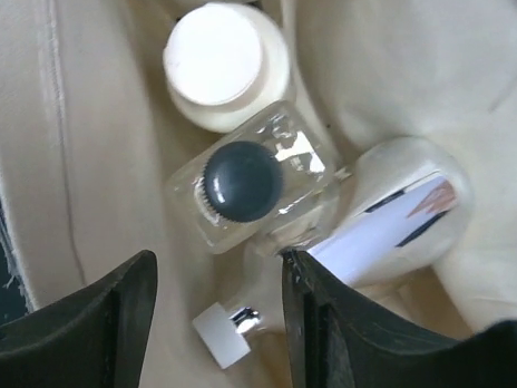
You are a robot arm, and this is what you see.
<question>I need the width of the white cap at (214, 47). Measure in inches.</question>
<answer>1.8 inches</answer>
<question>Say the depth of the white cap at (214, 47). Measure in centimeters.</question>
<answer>20.6 centimeters</answer>
